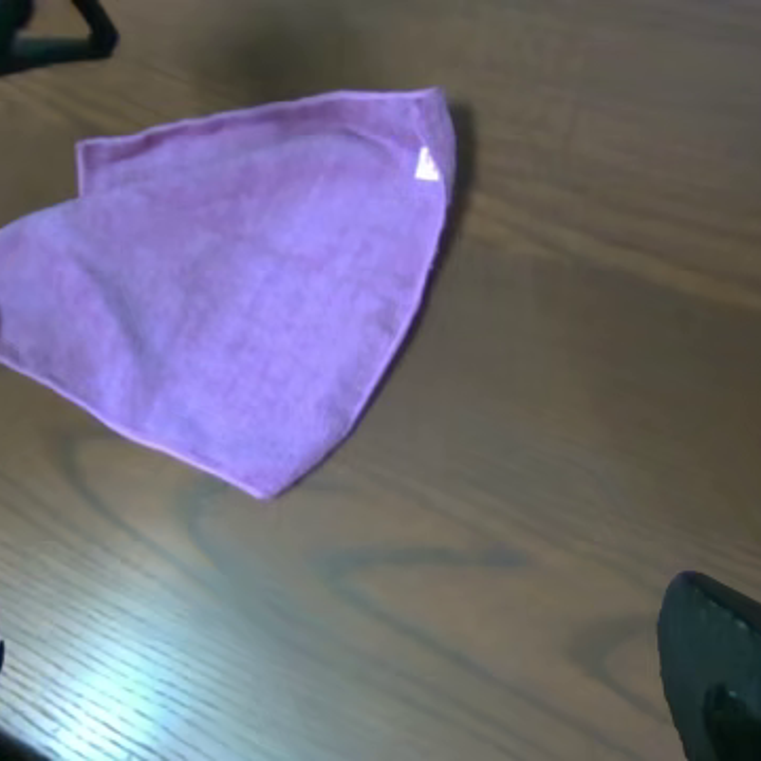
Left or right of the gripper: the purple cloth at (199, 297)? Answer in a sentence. For alignment with the purple cloth at (199, 297), the direction of travel is left.
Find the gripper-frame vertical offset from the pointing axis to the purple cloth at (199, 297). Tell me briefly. Shift 0.070 metres down.
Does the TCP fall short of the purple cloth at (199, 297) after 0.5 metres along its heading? no
